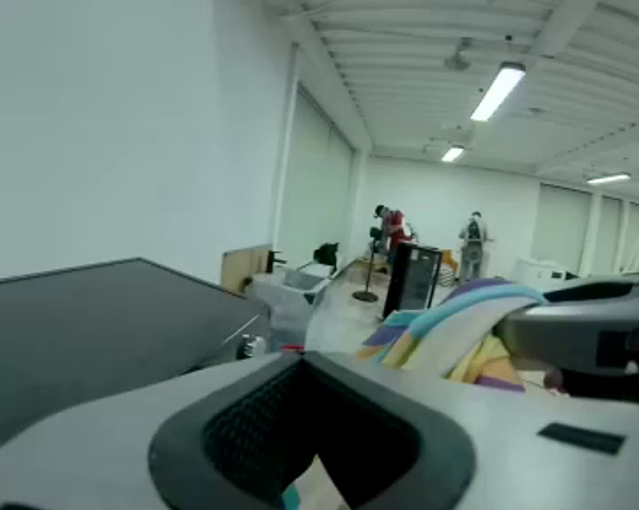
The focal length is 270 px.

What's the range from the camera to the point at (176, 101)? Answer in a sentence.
The range from the camera to the point at (176, 101) is 0.99 m.

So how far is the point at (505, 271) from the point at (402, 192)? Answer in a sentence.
Taking depth into account, the point at (505, 271) and the point at (402, 192) are 2.73 m apart.

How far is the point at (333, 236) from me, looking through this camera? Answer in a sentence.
Seen from the camera, the point at (333, 236) lies at a depth of 5.01 m.

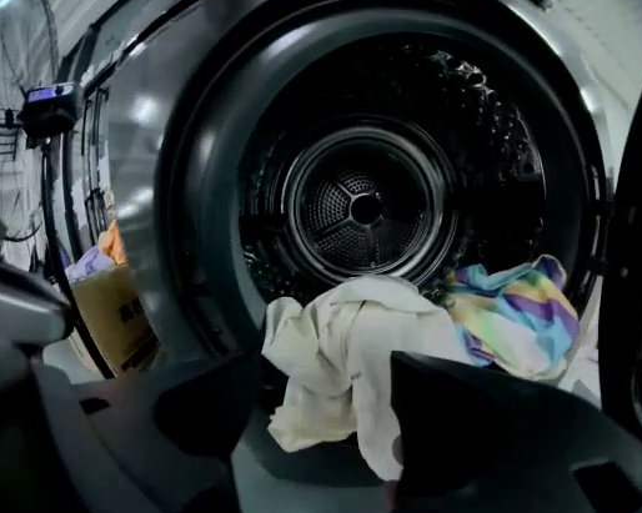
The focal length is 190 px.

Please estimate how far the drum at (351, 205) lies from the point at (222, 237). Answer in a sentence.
The actual distance between the drum at (351, 205) and the point at (222, 237) is close to 0.47 m.

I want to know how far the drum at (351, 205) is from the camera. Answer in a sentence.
The photo places the drum at (351, 205) at a depth of 0.55 m.

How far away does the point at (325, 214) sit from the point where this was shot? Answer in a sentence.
From the lens, the point at (325, 214) is about 0.55 m away.

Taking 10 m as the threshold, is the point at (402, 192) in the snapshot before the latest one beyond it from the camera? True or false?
false

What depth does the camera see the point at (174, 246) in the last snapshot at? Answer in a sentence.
The point at (174, 246) in the last snapshot sits 0.13 m from the camera.

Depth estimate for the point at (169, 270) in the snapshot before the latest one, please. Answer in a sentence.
The point at (169, 270) in the snapshot before the latest one sits 0.69 m from the camera.

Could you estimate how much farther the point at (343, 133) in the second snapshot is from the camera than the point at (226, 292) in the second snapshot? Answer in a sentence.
Measured from the camera, the point at (343, 133) in the second snapshot sits behind the point at (226, 292) in the second snapshot by 0.34 m.

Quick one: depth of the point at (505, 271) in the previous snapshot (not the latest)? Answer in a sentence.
Seen from the camera, the point at (505, 271) in the previous snapshot (not the latest) lies at a depth of 5.07 m.

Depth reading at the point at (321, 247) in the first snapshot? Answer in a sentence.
As far as I can tell, the point at (321, 247) in the first snapshot is 4.40 m from the camera.

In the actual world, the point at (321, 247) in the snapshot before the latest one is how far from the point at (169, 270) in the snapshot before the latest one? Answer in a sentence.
The actual distance between the point at (321, 247) in the snapshot before the latest one and the point at (169, 270) in the snapshot before the latest one is close to 3.74 m.

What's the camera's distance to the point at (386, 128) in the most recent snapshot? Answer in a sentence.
The camera depth at the point at (386, 128) in the most recent snapshot is 0.46 m.

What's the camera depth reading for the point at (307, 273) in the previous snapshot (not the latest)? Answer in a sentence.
The point at (307, 273) in the previous snapshot (not the latest) has a depth from the camera of 2.18 m.

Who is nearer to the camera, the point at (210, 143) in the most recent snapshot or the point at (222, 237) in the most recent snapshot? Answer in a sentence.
Of the point at (210, 143) in the most recent snapshot and the point at (222, 237) in the most recent snapshot, nearest the camera position is the point at (210, 143) in the most recent snapshot.

